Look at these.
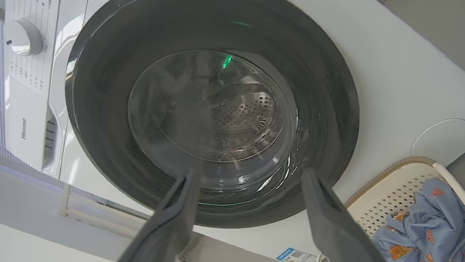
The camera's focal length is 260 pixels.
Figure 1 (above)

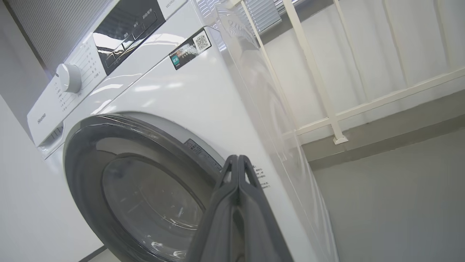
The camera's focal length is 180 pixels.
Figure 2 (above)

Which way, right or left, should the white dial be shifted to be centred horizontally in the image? Right
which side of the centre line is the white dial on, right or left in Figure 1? Left
